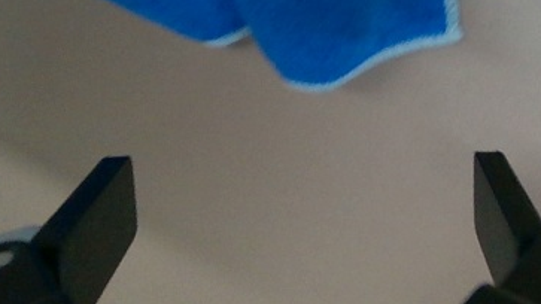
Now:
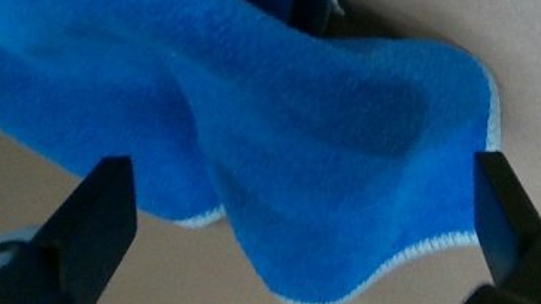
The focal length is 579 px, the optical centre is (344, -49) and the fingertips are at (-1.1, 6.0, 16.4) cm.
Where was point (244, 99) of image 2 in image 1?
out of view
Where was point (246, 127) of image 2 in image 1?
out of view
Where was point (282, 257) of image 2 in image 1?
[288, 43]
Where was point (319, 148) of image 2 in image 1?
out of view
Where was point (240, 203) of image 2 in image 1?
[254, 2]
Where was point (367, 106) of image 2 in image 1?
out of view
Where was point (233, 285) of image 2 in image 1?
[257, 95]
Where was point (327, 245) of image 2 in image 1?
[321, 28]
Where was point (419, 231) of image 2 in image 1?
[395, 36]
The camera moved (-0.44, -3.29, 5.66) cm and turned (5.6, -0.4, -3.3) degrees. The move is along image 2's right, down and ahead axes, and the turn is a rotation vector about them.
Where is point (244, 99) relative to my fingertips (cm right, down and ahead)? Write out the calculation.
Same point in image 1: out of view, so can't triangulate
Depth by eye ≈ 15.1 cm
Right of the camera = (x − centre x) × depth ÷ focal length = (244 − 344) × 15.1 ÷ 579 = -2.6 cm
Down from the camera = (y − centre y) × depth ÷ focal length = (99 − (-49)) × 15.1 ÷ 579 = 3.9 cm
From the fingertips = (right, down, depth) − fingertips = (-2.6, 3.9, 15.1) − (-1.1, 6.0, 16.4) = (-1.5, -2.1, -1.3) cm
Between the fingers? no
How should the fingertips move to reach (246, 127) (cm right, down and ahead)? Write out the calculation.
Same point in image 1: out of view, so can't triangulate
Depth by eye ≈ 15.8 cm
Right of the camera = (x − centre x) × depth ÷ focal length = (246 − 344) × 15.8 ÷ 579 = -2.7 cm
Down from the camera = (y − centre y) × depth ÷ focal length = (127 − (-49)) × 15.8 ÷ 579 = 4.8 cm
From the fingertips = (right, down, depth) − fingertips = (-2.7, 4.8, 15.8) − (-1.1, 6.0, 16.4) = (-1.6, -1.2, -0.6) cm
Between the fingers? maybe
